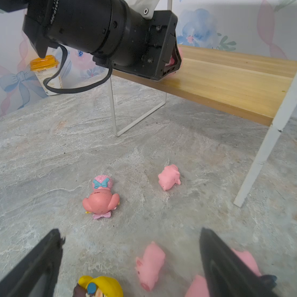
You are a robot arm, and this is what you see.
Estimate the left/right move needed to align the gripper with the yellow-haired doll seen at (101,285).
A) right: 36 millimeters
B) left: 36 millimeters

B

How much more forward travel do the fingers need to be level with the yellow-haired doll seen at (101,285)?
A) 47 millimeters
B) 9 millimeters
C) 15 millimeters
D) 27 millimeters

A

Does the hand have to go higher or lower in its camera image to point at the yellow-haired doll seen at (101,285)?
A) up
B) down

B

